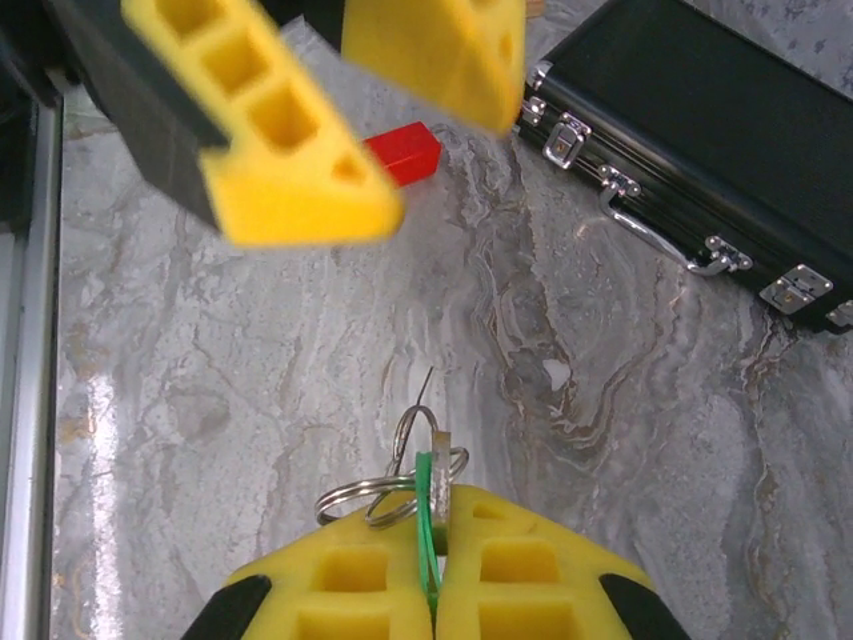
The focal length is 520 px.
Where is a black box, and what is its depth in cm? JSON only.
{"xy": [715, 147], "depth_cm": 37.1}
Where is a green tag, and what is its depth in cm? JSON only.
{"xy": [431, 580], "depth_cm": 6.3}
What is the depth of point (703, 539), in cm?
30.9
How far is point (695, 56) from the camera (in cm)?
42.1
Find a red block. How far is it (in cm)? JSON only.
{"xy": [407, 150], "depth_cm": 36.8}
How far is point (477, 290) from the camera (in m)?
0.361
